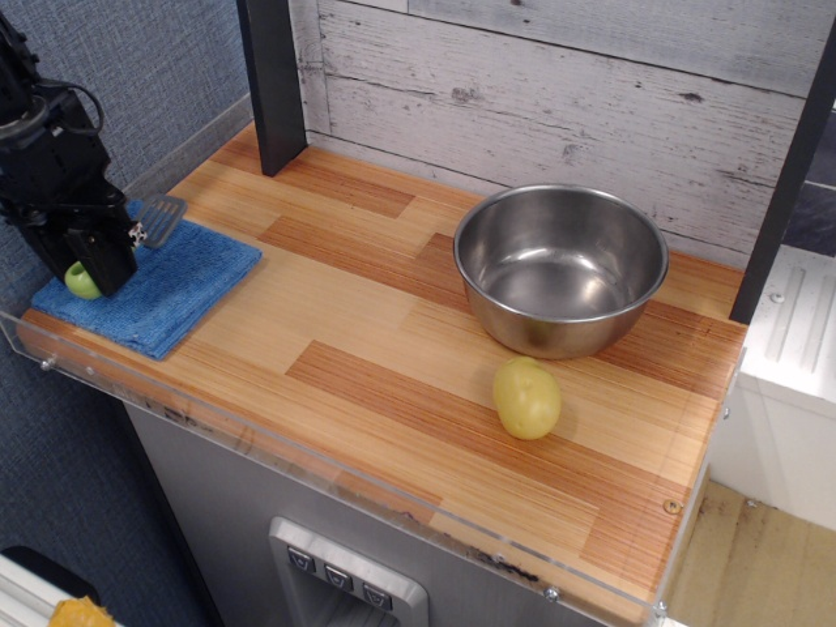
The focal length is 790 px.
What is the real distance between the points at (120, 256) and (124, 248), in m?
0.005
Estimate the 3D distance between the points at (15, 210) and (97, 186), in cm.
6.9
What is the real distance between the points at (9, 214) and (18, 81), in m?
0.098
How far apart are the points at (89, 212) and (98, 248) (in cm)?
2.0
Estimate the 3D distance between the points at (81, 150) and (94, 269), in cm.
6.5
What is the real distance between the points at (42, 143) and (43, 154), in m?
0.006
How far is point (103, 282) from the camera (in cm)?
45.3
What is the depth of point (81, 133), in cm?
42.8
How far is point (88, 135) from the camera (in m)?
0.432
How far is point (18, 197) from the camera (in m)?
0.433
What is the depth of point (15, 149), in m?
0.399
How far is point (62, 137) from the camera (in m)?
0.417
